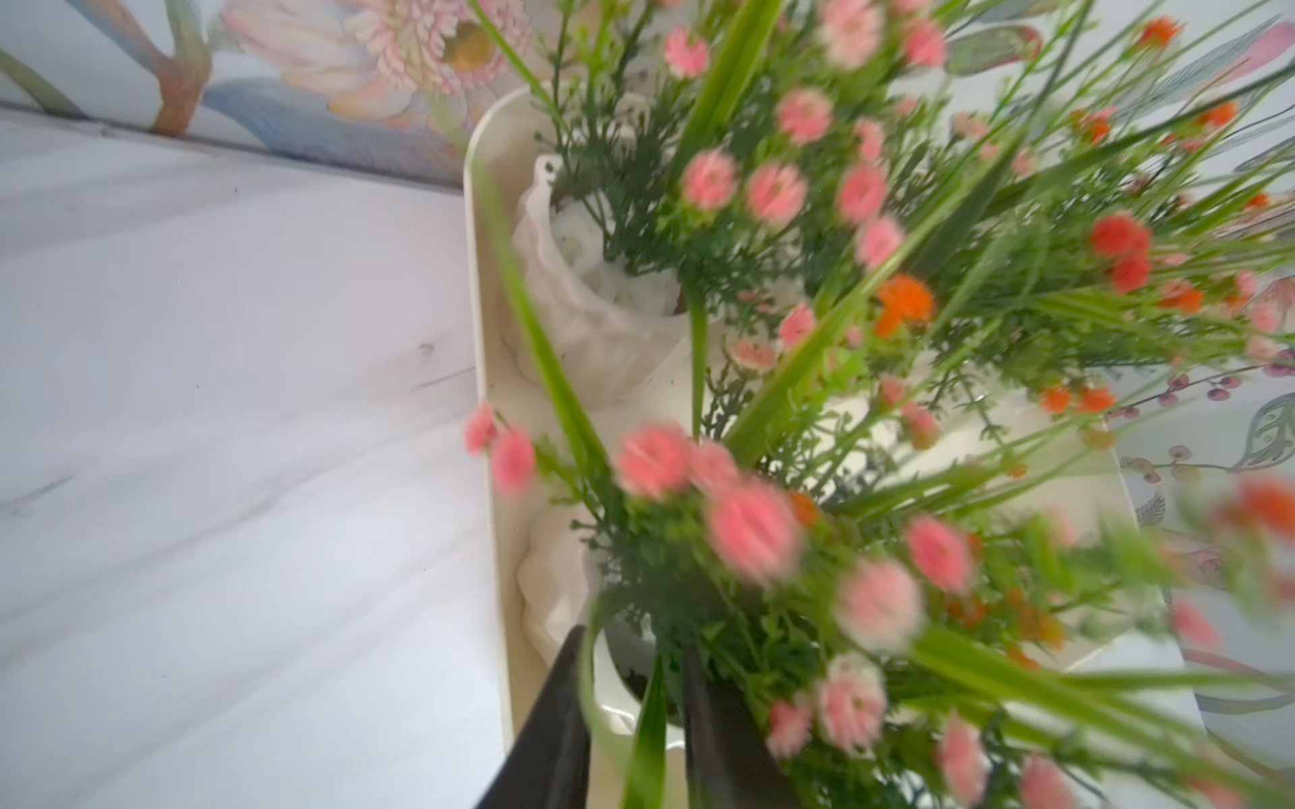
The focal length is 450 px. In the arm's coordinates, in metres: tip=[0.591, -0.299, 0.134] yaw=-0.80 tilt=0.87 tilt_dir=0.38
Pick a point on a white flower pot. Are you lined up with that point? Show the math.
White flower pot: pixel (614, 344)
Going straight down, the gripper lands at: (642, 651)
Offset right in the picture ~ 0.009 m (measured parallel to the ground, though from here the point appears left of the landing spot)
Offset up in the picture ~ 0.085 m
Picture right, in the arm's axes = (cos(yaw), sin(yaw)) = (cos(-0.80), sin(-0.80)) = (0.697, -0.717)
Picture up, in the arm's axes = (-sin(yaw), cos(yaw)) = (0.717, 0.697)
Move = offset right * picture right + offset up * picture up = 0.009 * (0.697, -0.717) + 0.085 * (0.717, 0.697) = (0.067, 0.053) m
Target = tip + move = (0.591, -0.299) + (0.067, 0.053) = (0.658, -0.246) m
Distance to move = sqrt(0.067**2 + 0.053**2) = 0.085 m
Lined up (within 0.02 m)? 0.085 >= 0.02, so no
